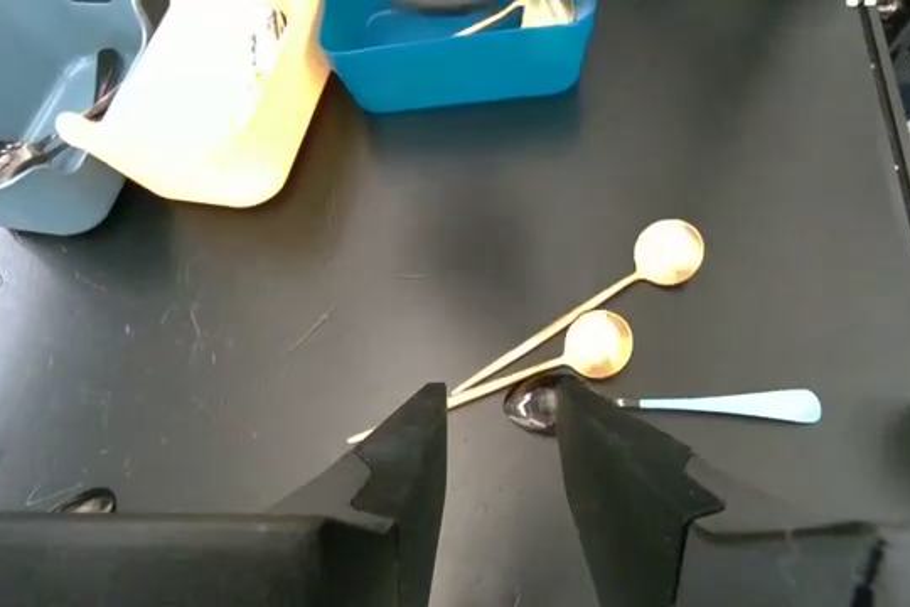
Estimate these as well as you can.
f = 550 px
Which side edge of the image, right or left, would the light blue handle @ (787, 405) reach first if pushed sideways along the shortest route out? right
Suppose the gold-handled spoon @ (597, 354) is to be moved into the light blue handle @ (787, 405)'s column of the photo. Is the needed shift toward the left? no
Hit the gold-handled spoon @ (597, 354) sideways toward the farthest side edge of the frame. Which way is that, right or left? left
